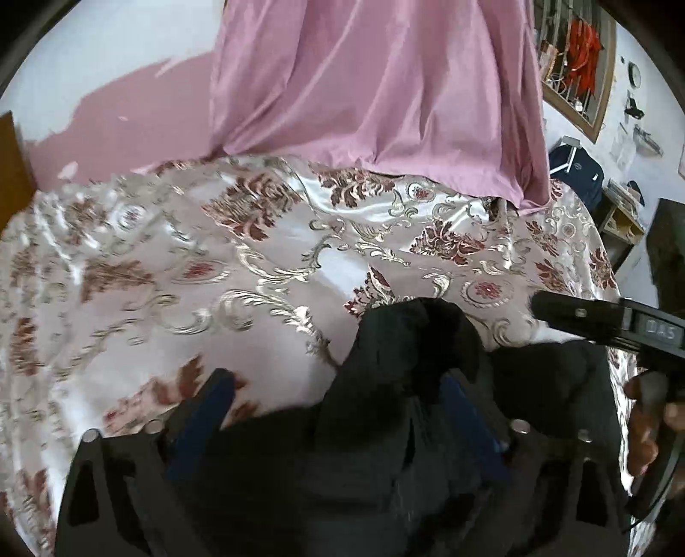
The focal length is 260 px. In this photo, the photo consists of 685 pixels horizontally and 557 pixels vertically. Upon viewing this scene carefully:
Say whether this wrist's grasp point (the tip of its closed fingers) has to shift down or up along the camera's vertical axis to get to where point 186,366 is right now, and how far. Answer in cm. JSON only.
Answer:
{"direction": "down", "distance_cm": 2.5}

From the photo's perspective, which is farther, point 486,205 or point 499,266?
point 486,205

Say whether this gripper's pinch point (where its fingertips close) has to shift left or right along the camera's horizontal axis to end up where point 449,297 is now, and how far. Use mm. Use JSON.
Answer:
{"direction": "right", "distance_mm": 150}

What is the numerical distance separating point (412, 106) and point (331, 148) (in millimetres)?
273

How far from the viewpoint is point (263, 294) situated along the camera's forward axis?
0.945ft

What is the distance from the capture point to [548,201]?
2.098ft

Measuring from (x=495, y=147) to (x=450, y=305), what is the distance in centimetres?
76.5

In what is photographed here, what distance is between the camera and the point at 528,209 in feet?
2.254

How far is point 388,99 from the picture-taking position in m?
0.597

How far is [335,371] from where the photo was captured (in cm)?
24.9

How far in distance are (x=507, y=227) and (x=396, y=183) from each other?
0.299 m

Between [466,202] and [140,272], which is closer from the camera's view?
[140,272]

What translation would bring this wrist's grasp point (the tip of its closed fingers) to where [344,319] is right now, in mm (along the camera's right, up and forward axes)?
(8, 11, 173)

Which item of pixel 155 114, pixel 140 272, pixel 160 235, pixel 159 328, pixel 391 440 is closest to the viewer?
pixel 391 440

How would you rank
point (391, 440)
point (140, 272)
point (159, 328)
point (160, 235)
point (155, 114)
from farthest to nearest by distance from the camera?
point (155, 114) → point (160, 235) → point (140, 272) → point (159, 328) → point (391, 440)

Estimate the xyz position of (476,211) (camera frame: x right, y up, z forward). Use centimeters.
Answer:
(35.0, 22.2, 57.6)

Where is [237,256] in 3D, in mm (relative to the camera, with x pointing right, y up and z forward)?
(-132, 56, 326)

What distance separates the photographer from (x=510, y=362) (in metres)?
0.238

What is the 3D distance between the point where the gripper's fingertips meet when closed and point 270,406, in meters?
0.108

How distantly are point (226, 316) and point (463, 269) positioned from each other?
354 mm

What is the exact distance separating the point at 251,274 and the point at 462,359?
0.810 feet

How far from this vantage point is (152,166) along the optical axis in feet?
1.534

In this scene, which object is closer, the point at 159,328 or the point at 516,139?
the point at 159,328

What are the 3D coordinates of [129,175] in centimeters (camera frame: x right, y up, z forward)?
(-50.9, 30.0, 43.8)

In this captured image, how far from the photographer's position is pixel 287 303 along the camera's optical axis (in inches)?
11.35

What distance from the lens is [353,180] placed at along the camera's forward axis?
0.525 m

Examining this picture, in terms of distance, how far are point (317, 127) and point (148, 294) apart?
0.622 metres
